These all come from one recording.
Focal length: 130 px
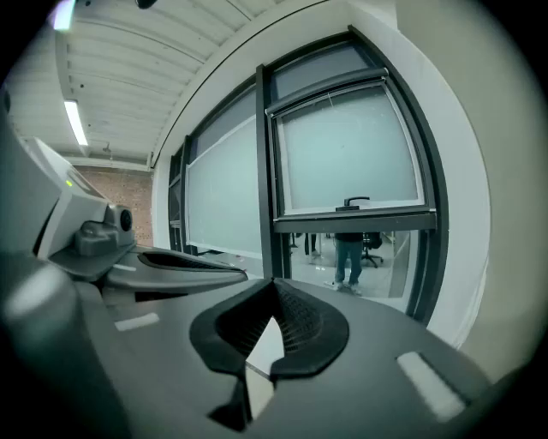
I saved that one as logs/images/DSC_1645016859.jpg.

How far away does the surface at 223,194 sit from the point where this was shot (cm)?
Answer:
Roughly 174.4cm.
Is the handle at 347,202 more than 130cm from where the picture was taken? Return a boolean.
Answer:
False
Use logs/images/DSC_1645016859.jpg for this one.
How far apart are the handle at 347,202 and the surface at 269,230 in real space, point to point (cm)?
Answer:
Around 66.1cm, point to point.
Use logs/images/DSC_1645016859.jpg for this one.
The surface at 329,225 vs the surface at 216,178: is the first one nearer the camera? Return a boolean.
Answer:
True
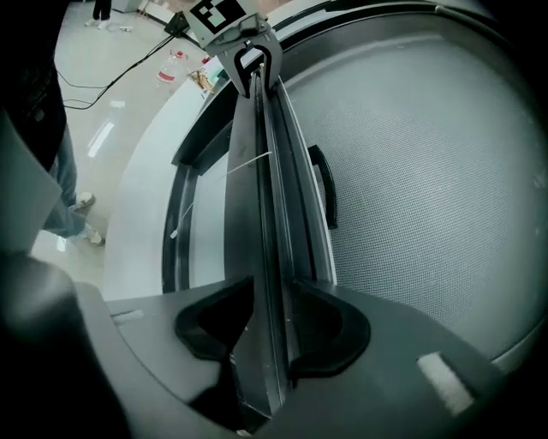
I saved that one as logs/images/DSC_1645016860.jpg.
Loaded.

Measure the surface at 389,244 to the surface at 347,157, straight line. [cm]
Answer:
Around 14.3cm.
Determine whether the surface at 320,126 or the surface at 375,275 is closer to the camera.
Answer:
The surface at 375,275, by the look of it.
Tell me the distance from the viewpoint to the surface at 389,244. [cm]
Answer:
It's 13.0cm away.
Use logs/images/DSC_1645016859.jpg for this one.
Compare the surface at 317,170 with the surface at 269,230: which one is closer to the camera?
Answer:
That would be the surface at 317,170.
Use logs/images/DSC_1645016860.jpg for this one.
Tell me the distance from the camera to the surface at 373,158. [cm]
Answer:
Estimated at 15.9cm.
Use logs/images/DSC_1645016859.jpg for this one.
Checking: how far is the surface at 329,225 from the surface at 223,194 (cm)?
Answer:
About 145.8cm.
